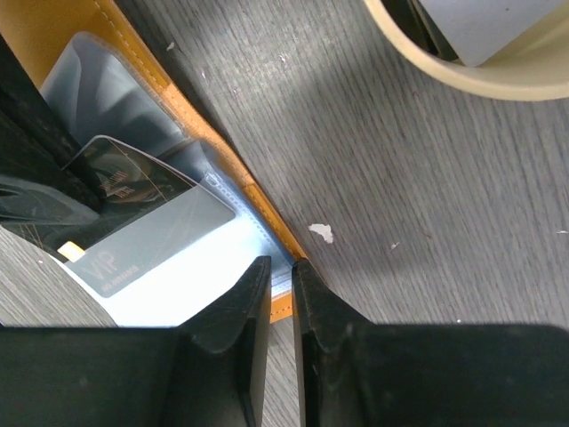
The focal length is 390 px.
Prompt: fingers to the dark card at [127, 174] how far
(in centimeters) Leave out the unit.
Response: 6.3

Prompt: how far is the oval tan tray at [538, 75] off the gripper centerline, left or right in centimeters?
Response: 5.4 right

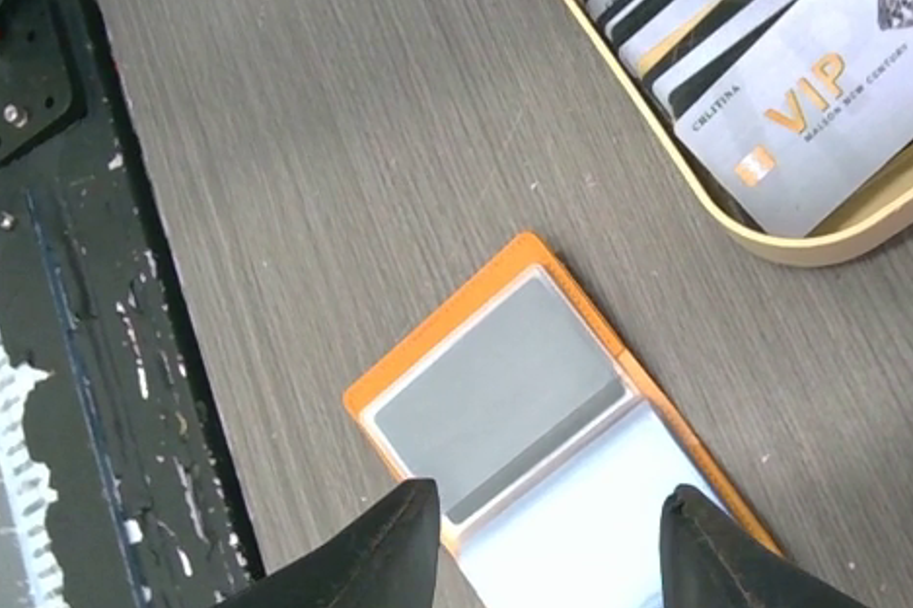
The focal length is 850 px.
Prompt: fingers to the black base rail at [39, 156] how far
(in centimeters) Leave out the unit.
Response: 40.6

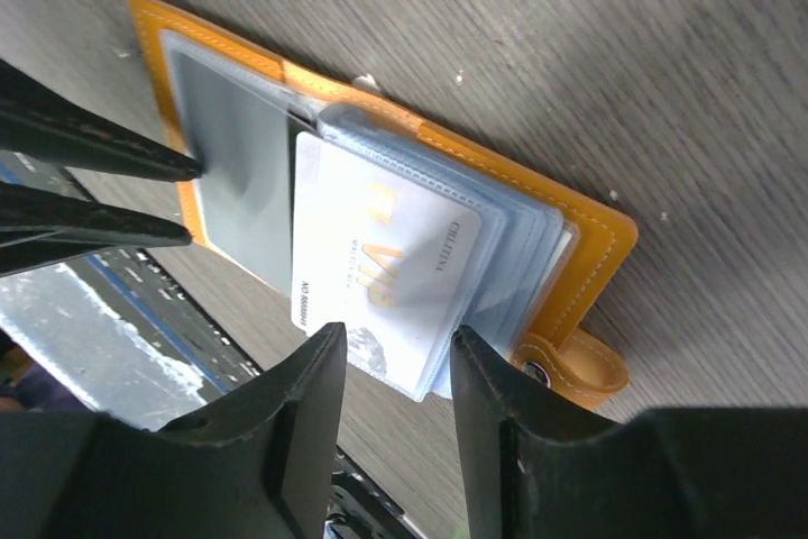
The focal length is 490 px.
Prompt: fingers to the VIP card at [385, 263] how far
(in centimeters) Leave out the unit.
Response: 2.3

